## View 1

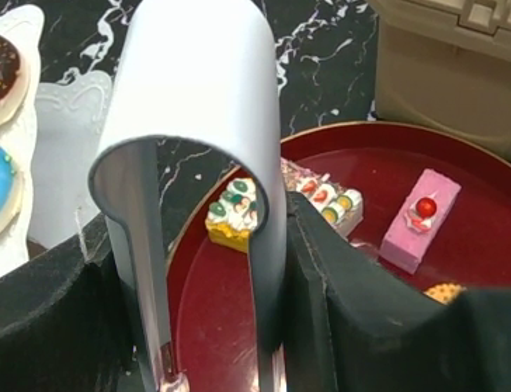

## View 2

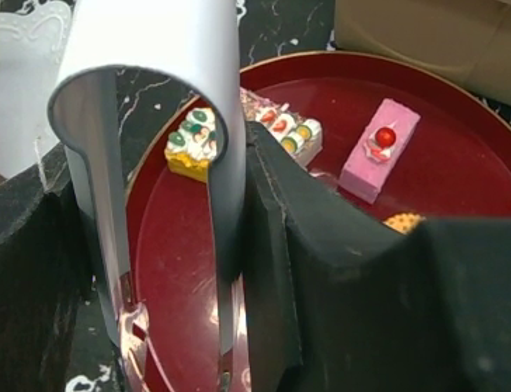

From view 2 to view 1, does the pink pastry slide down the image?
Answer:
Yes.
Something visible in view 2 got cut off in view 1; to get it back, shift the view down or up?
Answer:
Down.
